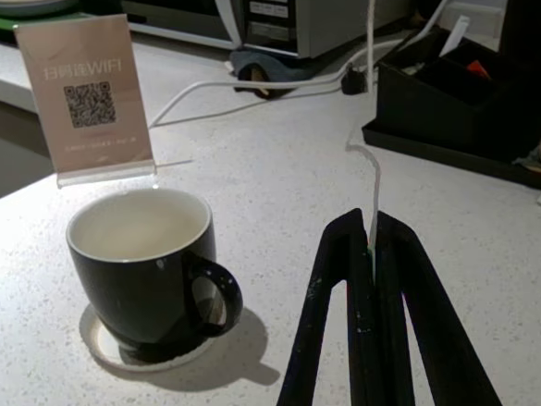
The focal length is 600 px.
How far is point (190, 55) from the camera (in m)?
0.95
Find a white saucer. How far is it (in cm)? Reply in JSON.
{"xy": [107, 351], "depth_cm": 42.3}
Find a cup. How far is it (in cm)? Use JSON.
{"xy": [156, 282], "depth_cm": 36.4}
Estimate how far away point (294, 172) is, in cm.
63.4
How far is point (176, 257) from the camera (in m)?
0.36
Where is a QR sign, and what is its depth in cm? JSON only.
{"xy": [87, 97], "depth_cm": 58.5}
